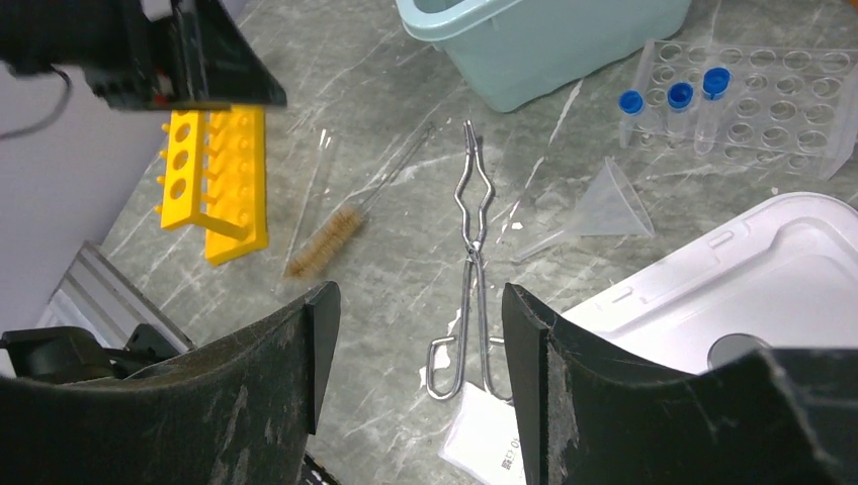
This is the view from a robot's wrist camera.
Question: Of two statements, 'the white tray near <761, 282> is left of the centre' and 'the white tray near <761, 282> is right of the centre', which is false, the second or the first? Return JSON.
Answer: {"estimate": "the first"}

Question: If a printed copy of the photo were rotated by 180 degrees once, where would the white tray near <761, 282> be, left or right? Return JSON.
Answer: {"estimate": "left"}

